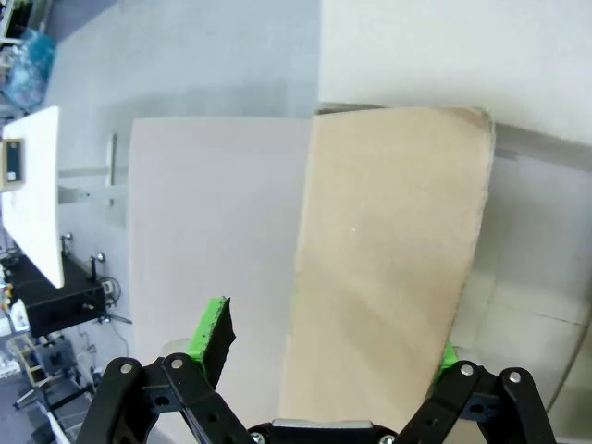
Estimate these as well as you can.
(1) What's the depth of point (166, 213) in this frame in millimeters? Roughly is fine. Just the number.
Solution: 434
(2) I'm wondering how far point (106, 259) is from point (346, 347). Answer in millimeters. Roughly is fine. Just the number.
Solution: 2610
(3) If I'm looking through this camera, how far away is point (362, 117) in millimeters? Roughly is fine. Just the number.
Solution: 158
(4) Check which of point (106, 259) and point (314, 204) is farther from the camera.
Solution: point (106, 259)
